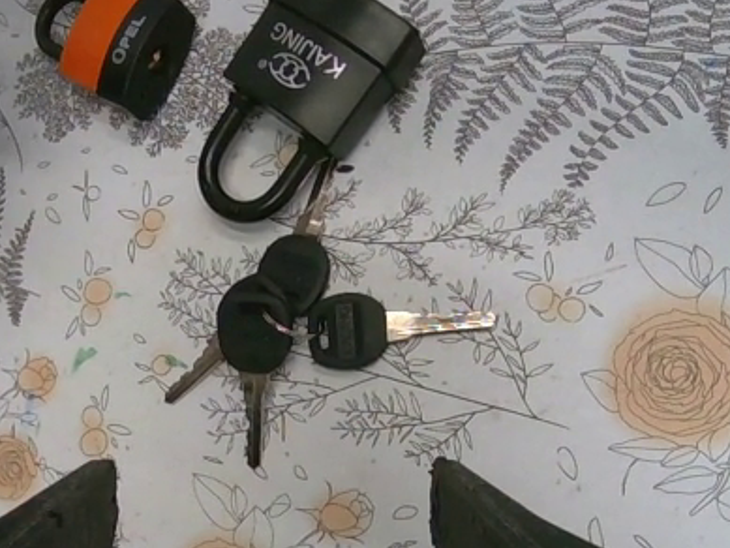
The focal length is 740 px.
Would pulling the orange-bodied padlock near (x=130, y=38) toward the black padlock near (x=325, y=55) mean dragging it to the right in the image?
yes
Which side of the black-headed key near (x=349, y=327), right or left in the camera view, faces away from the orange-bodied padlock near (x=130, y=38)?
right
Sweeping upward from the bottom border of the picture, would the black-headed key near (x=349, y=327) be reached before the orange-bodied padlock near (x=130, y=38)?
yes
